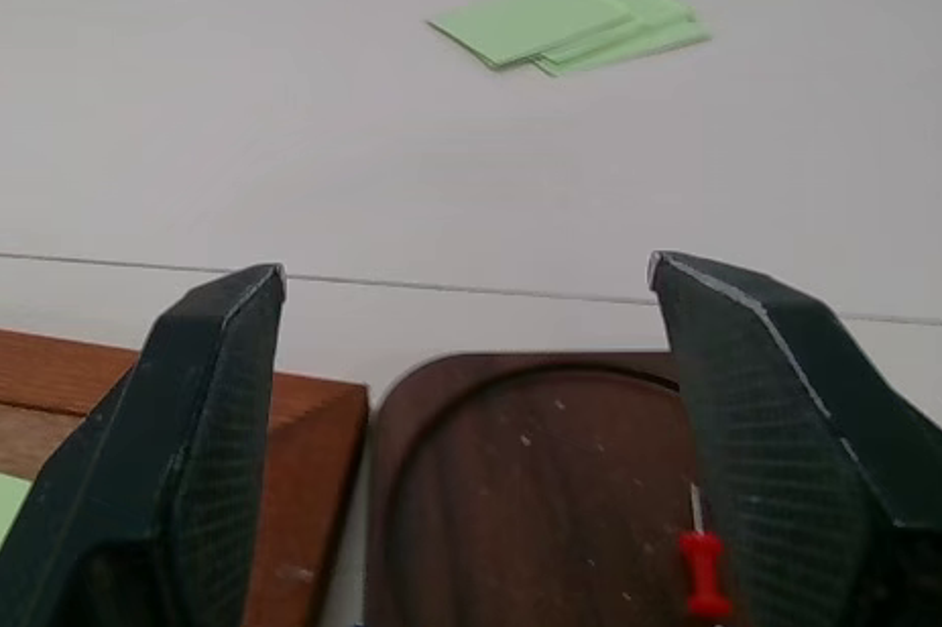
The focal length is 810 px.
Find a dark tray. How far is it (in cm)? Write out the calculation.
Position in the image: (546, 505)
Edge pixels: (369, 521), (690, 521)
Apparent size = 690 - 369 = 321 px
Actual size: about 6.1 cm
Distance = focal length * actual size / apparent size = 810 * 6.1 / 321 = 15.4 cm
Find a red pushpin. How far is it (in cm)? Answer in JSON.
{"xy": [700, 566], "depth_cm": 14.0}
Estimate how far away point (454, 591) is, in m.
0.141
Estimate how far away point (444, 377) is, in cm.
17.8
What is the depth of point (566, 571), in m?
0.145
